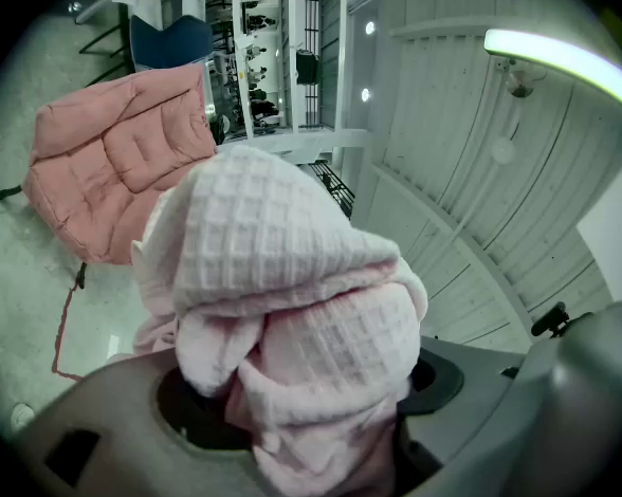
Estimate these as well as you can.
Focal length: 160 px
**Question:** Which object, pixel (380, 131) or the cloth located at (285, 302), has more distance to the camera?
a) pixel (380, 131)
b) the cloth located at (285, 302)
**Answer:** a

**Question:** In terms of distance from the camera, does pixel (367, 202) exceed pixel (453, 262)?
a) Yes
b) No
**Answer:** a

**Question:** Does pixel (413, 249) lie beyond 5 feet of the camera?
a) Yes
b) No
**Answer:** a

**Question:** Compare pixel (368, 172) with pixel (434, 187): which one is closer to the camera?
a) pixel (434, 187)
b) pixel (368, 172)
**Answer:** a

